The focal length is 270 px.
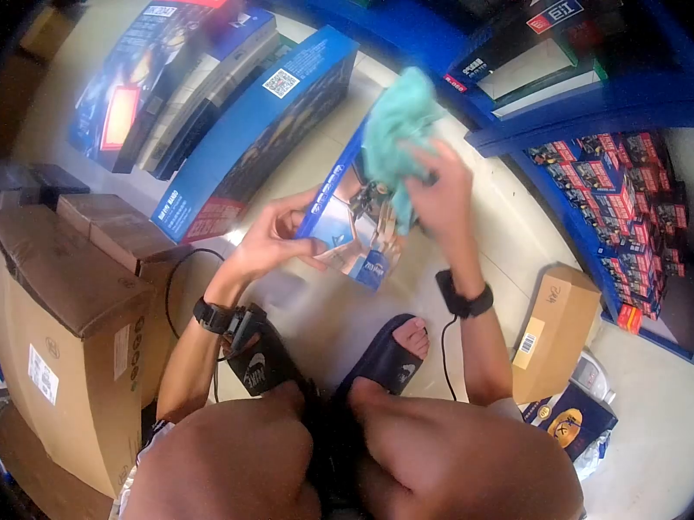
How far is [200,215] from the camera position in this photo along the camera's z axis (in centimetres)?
30.5

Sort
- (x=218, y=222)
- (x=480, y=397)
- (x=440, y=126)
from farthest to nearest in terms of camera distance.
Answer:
1. (x=440, y=126)
2. (x=218, y=222)
3. (x=480, y=397)

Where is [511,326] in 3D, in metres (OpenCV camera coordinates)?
(0.426, 0.171, 0.583)

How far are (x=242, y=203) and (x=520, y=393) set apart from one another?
2.660 feet

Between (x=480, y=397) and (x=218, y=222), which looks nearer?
(x=480, y=397)

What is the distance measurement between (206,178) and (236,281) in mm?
133

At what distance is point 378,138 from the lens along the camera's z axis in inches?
11.88

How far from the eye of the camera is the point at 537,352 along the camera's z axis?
52.8cm

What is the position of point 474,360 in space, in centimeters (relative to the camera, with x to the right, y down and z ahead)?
(18.7, 14.7, 33.8)

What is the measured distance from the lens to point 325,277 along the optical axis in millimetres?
504

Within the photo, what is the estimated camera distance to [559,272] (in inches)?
20.20

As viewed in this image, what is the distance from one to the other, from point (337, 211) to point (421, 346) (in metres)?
0.344

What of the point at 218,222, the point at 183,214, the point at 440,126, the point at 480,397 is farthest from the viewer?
the point at 440,126

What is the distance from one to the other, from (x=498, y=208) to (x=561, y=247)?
273mm

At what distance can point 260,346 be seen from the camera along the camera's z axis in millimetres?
466

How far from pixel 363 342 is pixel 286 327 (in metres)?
0.160

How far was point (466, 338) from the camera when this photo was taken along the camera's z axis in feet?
1.153

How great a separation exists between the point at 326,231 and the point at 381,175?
0.338ft

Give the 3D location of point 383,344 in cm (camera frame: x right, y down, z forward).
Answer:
(7.3, 16.9, 51.3)

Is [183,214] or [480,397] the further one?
[480,397]

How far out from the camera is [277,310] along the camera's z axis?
510 millimetres

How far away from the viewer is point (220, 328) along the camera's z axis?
31.6 cm
